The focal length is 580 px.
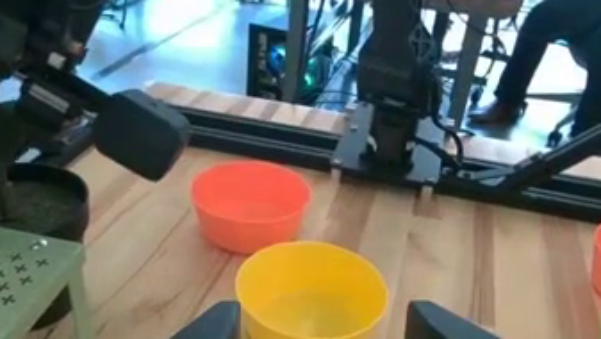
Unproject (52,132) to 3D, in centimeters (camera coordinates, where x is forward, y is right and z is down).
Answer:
(27.5, -11.9, -1.7)

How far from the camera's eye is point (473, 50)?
2.01m

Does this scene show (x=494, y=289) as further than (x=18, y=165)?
Yes

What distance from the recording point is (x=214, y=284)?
51.4cm

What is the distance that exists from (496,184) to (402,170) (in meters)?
0.11

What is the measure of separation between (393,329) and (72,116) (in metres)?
0.32

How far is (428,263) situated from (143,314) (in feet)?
0.91

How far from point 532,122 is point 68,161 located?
2.58 meters

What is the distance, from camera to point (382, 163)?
70.3 cm

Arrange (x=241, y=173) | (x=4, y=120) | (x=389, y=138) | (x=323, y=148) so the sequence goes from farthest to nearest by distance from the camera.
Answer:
1. (x=323, y=148)
2. (x=389, y=138)
3. (x=241, y=173)
4. (x=4, y=120)

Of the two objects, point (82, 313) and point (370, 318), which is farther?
point (370, 318)

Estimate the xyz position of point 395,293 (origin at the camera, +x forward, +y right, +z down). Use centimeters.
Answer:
(52.2, 8.6, 11.4)

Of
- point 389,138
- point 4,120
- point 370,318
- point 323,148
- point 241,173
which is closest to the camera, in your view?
point 4,120

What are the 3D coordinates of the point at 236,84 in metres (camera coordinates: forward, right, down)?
(3.397, -0.375, -0.481)

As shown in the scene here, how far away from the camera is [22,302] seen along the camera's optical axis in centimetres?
27.8

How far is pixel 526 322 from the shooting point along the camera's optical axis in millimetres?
502

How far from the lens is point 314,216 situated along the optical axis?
62.8cm

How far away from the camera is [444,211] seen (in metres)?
0.66

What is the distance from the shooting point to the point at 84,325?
0.34 metres

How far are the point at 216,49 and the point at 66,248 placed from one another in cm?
373.8

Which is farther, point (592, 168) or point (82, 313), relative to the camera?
point (592, 168)

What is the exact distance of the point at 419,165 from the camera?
2.306 feet

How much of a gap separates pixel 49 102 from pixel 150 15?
14.577ft
